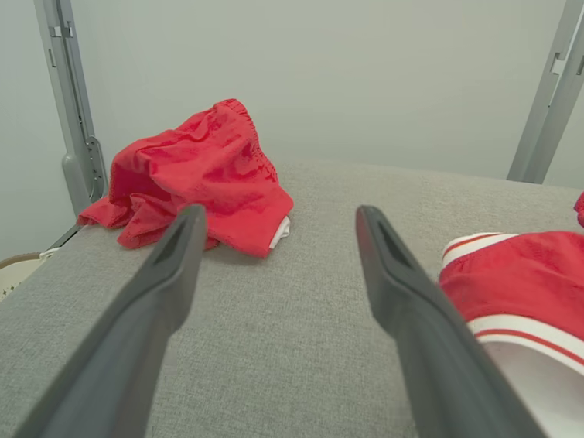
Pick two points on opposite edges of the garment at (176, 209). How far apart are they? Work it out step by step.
Physical size: about 16.6 cm
Edges: (119, 237), (272, 165)
Apparent size = sqrt((272 - 119)^2 + (237 - 165)^2) = 169 px
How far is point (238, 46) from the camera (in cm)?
76.2
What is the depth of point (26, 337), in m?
0.268
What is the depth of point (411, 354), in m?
0.075
